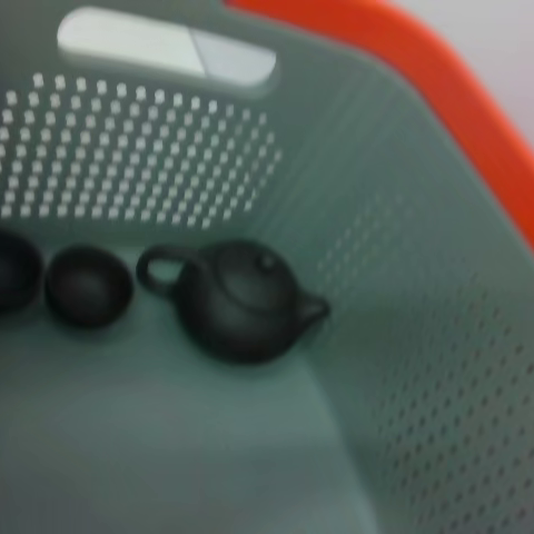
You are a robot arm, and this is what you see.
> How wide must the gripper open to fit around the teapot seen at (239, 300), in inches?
roughly 3.3 inches
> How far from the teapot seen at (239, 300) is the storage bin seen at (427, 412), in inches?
roughly 4.6 inches
